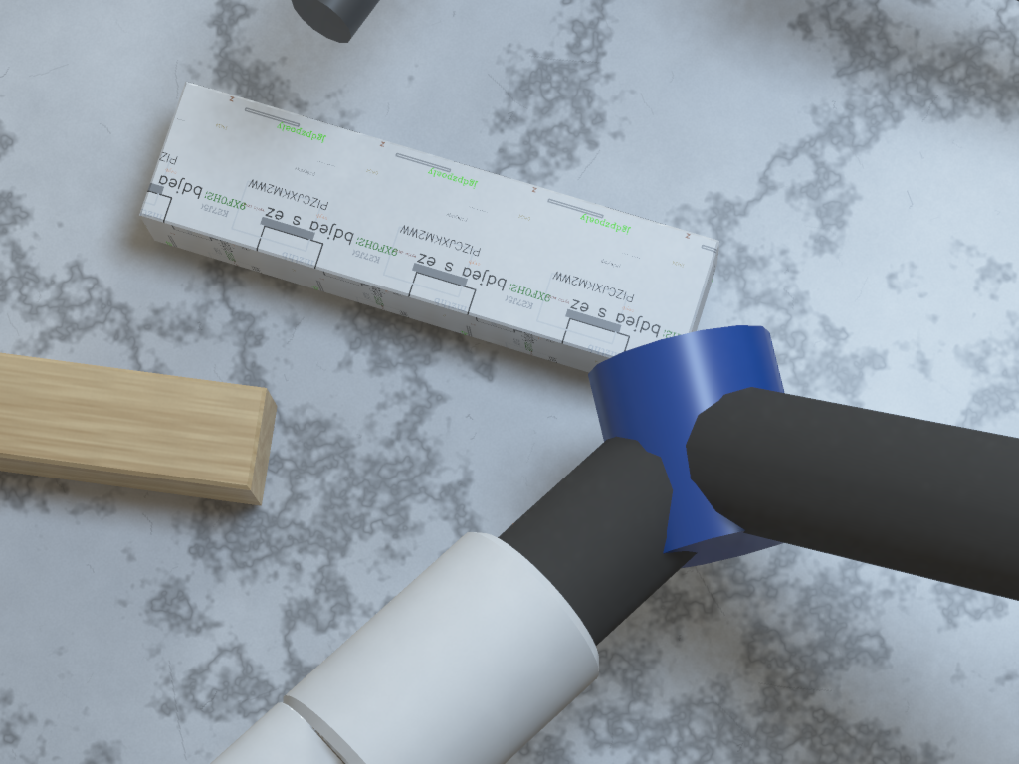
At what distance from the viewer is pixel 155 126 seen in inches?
44.83

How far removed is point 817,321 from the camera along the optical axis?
44.00 inches

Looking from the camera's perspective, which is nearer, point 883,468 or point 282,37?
point 883,468

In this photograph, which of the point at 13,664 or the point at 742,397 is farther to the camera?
the point at 13,664

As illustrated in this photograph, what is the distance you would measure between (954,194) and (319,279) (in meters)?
0.215

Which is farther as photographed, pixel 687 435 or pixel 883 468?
pixel 687 435

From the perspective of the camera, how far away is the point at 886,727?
1.092 meters

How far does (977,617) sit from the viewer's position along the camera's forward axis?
43.20 inches

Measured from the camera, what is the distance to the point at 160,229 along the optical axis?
3.632ft

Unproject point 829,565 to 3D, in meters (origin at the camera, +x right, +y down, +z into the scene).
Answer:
(0.105, 0.061, 1.102)

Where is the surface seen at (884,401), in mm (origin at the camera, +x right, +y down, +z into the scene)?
(125, 6, 1112)

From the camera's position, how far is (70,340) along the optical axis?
1.126 m

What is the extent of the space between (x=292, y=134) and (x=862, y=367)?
8.05 inches

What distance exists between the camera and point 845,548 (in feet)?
3.109

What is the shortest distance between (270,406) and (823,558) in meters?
0.189

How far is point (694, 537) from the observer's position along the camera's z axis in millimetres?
991

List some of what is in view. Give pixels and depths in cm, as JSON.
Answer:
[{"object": "box", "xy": [421, 234], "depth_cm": 108.9}]

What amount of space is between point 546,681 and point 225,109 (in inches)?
9.44
